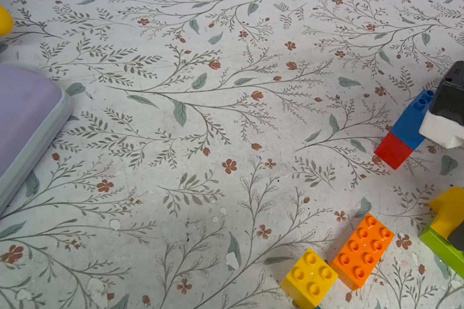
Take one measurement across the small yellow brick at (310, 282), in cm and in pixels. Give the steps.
Actual span: about 3.2 cm
Edge pixels: (292, 268), (326, 294)
Span in pixels = sqrt((326 - 292)^2 + (294 - 268)^2) = 43 px
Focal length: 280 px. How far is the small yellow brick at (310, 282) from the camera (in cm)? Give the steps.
Depth = focal length * actual span / span in pixels = 280 * 3.2 / 43 = 20.8 cm
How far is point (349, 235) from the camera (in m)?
0.28
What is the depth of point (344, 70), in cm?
38.5
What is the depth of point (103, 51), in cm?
35.9
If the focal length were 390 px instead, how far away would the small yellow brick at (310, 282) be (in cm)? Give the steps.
Depth = focal length * actual span / span in pixels = 390 * 3.2 / 43 = 29.0 cm
